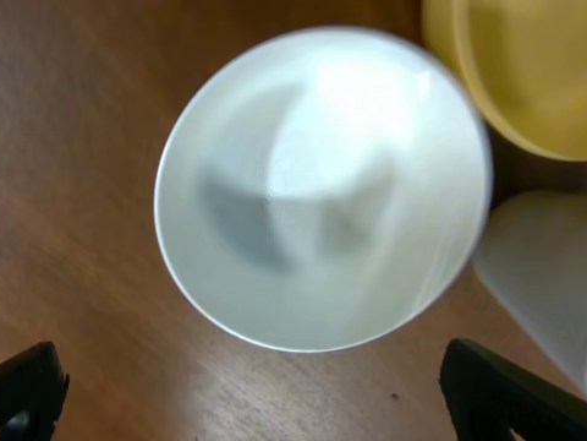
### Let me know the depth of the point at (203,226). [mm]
183

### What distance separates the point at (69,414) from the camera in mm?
210

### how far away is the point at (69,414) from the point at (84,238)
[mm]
109

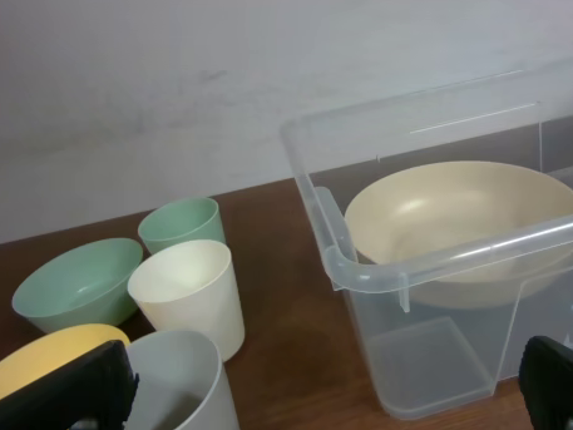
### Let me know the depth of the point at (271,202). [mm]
577

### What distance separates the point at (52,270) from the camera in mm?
456

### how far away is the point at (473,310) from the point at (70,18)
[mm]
567

